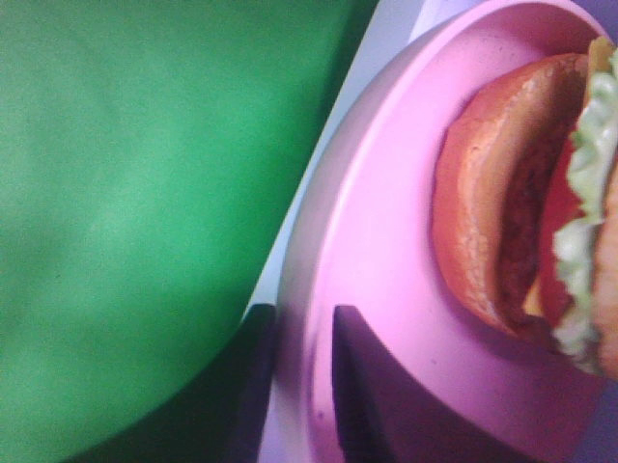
* **the surface at [173, 356] distance from lens:** 18.1 cm
* **lens-to-surface at [389, 403] distance:** 7.5 cm
* **depth at the surface at [64, 301]:** 15.5 cm
* **camera range to the surface at [605, 306]:** 13.7 cm
* **true distance the surface at [484, 47] to the surface at [170, 210]:** 12.0 cm
* **depth at the surface at [186, 87]:** 16.9 cm
* **the surface at [484, 47] z-depth:** 15.9 cm
